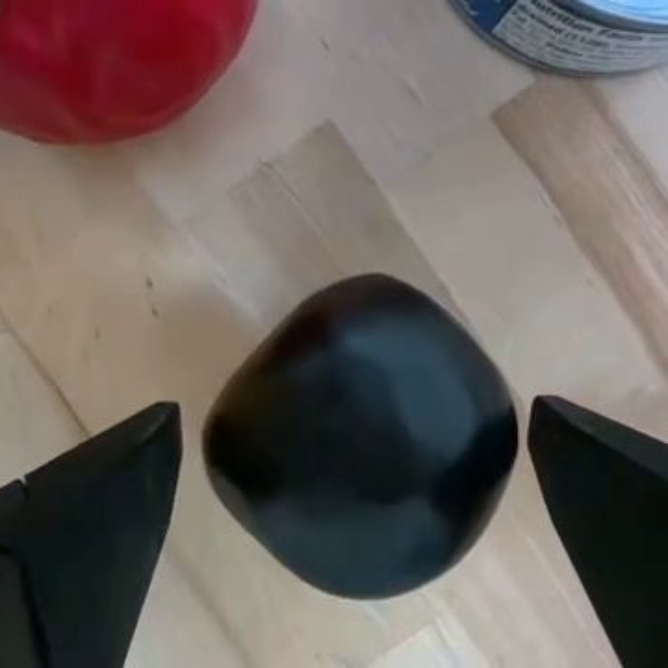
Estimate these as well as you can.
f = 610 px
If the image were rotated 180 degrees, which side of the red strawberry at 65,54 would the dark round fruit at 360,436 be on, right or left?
left

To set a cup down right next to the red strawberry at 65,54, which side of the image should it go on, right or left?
left

